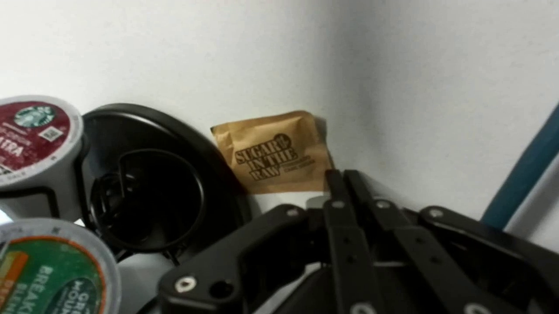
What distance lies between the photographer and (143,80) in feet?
0.612

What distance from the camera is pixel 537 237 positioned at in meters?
0.148

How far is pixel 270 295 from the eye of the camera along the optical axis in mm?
112

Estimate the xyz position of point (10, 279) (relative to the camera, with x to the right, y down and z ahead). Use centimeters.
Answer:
(-8.1, 3.6, 9.6)

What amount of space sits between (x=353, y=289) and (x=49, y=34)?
0.737ft

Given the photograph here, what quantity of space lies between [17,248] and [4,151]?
0.144ft

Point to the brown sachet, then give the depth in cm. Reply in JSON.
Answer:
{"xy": [271, 151], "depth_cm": 17.4}

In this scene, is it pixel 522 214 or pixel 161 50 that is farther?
pixel 161 50

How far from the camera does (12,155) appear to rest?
0.120 metres

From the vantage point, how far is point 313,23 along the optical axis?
0.462ft

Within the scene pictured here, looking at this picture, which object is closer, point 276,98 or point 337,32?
point 337,32

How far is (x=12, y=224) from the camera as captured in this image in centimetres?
9.9

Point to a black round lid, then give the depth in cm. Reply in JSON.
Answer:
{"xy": [158, 184], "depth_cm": 17.2}

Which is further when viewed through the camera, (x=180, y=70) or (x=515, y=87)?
(x=180, y=70)

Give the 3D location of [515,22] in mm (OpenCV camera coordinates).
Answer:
(85, -50, 117)

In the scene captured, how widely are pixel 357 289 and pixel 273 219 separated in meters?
0.046

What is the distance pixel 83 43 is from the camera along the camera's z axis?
0.189 m

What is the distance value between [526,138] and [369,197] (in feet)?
0.227

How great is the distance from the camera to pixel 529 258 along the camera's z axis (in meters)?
0.096
